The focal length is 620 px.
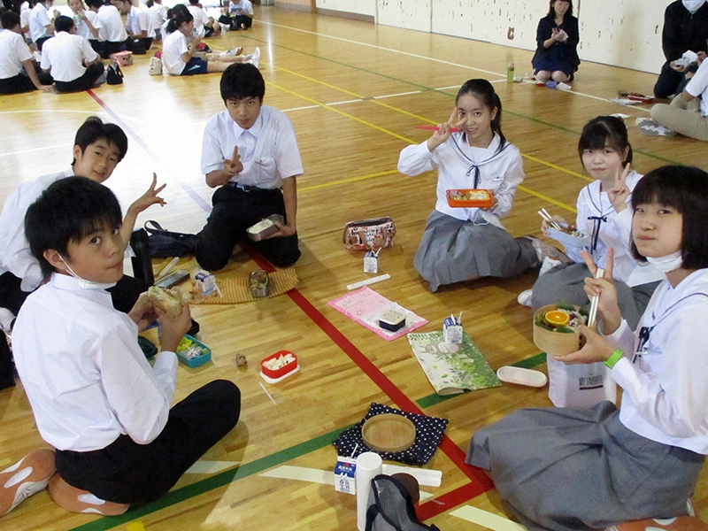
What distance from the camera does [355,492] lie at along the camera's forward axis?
7.86ft

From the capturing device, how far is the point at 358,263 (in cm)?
420

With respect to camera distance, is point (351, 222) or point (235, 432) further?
point (351, 222)

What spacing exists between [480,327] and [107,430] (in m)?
2.06

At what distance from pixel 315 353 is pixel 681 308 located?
1922 millimetres

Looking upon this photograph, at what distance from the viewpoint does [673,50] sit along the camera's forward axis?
7.73m

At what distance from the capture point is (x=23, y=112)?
8852 millimetres

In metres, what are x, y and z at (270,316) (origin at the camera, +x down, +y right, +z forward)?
(0.30, -0.49, 3.65)

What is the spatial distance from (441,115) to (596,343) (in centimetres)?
596

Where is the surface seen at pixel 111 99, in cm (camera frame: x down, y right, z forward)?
(-251, -368, 945)

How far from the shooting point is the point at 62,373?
1958mm

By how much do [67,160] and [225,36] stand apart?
33.0ft

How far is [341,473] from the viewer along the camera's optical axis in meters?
2.39

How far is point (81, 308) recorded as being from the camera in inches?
77.2

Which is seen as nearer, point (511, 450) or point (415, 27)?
point (511, 450)

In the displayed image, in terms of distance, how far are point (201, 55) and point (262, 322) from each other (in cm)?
913

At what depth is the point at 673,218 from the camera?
1.84m

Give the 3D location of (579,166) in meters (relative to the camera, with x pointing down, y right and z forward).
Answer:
(-0.91, 2.08, 5.75)

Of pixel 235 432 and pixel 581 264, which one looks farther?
pixel 581 264

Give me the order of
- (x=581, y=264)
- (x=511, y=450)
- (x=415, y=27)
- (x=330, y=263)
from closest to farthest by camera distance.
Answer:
(x=511, y=450) < (x=581, y=264) < (x=330, y=263) < (x=415, y=27)

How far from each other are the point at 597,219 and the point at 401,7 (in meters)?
13.2

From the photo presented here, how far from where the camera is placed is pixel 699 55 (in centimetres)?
726

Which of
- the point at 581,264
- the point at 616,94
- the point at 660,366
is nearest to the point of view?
the point at 660,366
